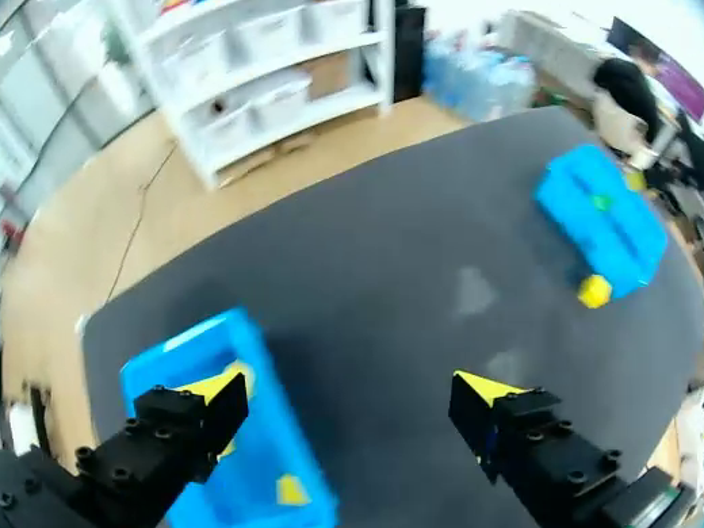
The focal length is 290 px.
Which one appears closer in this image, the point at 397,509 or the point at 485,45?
the point at 397,509

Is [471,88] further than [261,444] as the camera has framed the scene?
Yes

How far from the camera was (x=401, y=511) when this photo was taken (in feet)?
0.700

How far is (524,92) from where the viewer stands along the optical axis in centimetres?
129.1

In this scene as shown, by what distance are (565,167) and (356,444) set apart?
48.1 centimetres

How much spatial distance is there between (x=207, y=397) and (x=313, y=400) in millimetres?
227

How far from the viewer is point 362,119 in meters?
1.599

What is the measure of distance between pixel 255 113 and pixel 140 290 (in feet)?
4.120

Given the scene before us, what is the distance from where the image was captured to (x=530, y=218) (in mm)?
367

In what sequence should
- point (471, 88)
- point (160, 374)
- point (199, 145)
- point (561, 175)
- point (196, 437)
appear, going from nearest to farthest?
point (196, 437)
point (160, 374)
point (561, 175)
point (199, 145)
point (471, 88)

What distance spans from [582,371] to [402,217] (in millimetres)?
328

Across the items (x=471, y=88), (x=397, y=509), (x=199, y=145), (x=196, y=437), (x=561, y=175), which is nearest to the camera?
(x=196, y=437)

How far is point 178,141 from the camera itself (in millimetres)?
1677

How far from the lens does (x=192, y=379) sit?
11.37 inches

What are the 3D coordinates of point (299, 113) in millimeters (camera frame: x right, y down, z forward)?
(-274, -808, 1354)

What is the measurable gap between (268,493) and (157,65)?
146.5 cm

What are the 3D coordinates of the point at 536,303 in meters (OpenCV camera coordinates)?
(0.238, 0.050, 0.309)

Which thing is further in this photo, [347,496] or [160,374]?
[160,374]

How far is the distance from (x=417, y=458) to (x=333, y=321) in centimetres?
18.1

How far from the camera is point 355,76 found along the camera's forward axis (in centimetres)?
153.4

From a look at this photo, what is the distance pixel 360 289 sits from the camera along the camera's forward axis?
13.17 inches

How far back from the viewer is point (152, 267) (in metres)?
1.233

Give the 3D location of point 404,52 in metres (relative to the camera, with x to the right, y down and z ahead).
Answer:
(0.316, -1.273, 1.345)
